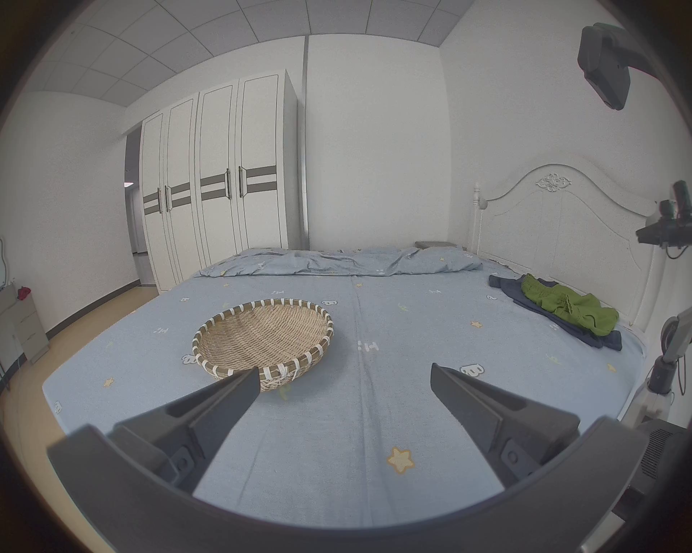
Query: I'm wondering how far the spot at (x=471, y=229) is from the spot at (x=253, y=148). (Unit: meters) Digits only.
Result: 1.890
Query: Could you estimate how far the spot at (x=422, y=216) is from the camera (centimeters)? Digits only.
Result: 187.7
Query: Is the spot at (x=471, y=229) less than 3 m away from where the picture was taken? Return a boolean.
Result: True
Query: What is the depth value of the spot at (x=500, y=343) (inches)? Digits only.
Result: 14.4
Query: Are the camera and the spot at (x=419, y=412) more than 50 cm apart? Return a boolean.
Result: False
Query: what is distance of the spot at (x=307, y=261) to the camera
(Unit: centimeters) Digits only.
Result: 94.2
